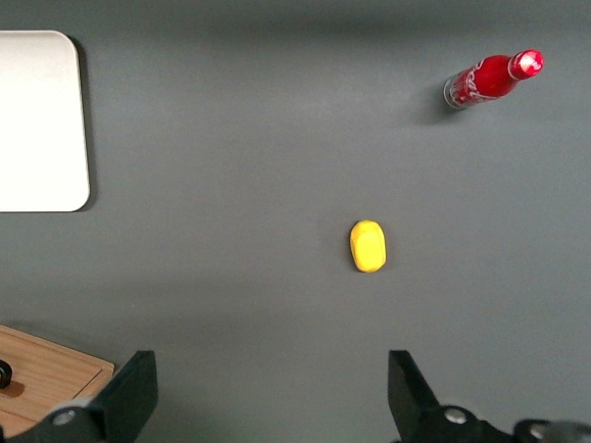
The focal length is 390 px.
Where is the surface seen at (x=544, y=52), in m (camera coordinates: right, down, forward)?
(0.368, -0.250, 0.580)

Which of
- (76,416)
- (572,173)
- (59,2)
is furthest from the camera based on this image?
(572,173)

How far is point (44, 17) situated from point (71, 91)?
4.29 inches

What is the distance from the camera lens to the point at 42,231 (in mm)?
620

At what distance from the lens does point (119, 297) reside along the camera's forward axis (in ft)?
2.09

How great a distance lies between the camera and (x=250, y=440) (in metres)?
0.68

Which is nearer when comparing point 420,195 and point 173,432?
point 420,195

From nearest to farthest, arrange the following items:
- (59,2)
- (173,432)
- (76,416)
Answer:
1. (76,416)
2. (59,2)
3. (173,432)

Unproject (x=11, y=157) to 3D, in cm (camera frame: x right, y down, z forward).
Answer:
(-43.9, -9.9, 59.9)

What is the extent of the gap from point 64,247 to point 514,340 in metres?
0.75

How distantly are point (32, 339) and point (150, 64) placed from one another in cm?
48.5

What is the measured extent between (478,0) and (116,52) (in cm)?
53.4

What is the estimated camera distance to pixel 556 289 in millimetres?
639

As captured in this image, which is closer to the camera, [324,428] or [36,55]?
[36,55]

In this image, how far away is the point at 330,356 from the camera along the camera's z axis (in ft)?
2.15

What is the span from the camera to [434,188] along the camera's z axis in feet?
2.01

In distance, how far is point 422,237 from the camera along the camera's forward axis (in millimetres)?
624

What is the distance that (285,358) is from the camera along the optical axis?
2.156 feet

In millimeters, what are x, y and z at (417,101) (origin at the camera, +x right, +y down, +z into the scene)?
(184, -180, 590)

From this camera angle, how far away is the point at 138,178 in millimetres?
607

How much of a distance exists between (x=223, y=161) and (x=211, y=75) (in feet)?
0.42

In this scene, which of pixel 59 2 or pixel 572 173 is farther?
pixel 572 173

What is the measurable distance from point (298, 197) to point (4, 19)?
50.3 cm
